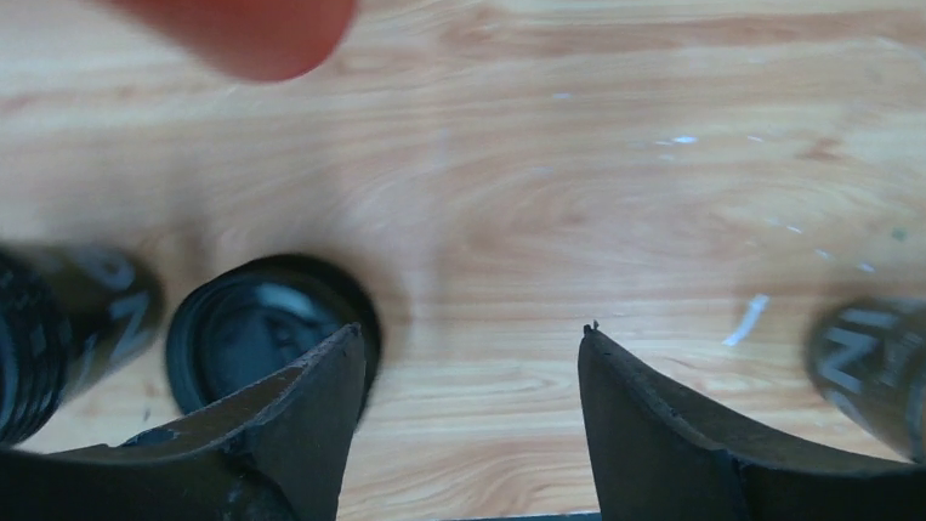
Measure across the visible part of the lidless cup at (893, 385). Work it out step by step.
True span ≈ 7.0 cm
Endpoints: (893, 300), (893, 449)
Apparent span = 449 - 300 = 149 px
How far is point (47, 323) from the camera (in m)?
0.188
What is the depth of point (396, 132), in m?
0.279
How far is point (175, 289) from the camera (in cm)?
28.8
